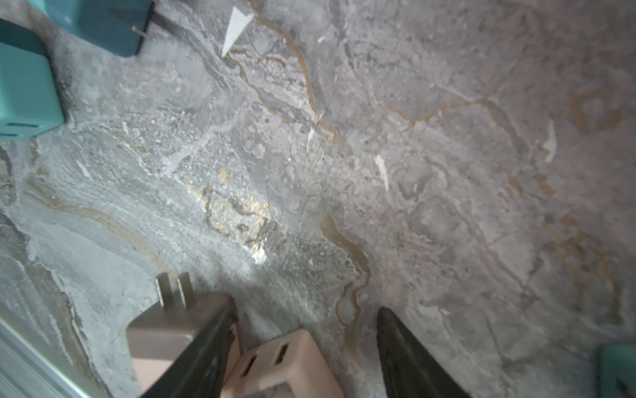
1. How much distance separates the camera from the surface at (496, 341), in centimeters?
8.8 cm.
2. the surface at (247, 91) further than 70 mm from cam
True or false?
True.
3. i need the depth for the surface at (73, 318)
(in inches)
5.6 in.
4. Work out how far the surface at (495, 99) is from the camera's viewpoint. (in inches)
3.1 in.
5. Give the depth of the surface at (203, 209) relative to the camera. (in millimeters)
111 mm.
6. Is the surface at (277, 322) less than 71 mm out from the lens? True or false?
False.
